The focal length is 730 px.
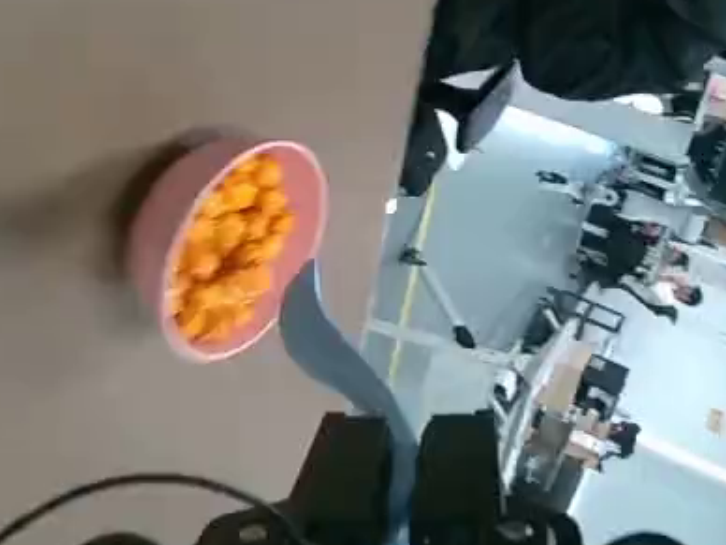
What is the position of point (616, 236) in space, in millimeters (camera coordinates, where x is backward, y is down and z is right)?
(-6790, -342, 2459)

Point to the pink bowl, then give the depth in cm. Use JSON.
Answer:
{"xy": [225, 246], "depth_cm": 44.6}

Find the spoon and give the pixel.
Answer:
[322, 341]

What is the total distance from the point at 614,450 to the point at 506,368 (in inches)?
110.45

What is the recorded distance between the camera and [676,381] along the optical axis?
22.498 ft

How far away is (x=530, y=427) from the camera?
258.8 cm

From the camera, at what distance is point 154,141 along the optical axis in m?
0.41

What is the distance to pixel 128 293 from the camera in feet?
1.45

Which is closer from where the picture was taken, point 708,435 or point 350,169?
point 350,169

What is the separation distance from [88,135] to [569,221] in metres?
6.15

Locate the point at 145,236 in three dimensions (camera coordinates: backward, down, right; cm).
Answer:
(-39.0, -1.9, -11.1)

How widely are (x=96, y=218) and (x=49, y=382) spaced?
3.74 inches

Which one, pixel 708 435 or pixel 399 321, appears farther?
pixel 708 435

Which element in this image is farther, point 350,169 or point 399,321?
point 399,321

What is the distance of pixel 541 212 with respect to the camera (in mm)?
5088

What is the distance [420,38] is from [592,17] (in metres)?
0.39

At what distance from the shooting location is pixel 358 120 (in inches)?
23.43

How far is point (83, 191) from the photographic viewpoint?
38.2 centimetres

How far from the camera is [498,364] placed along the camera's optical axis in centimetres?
256.3
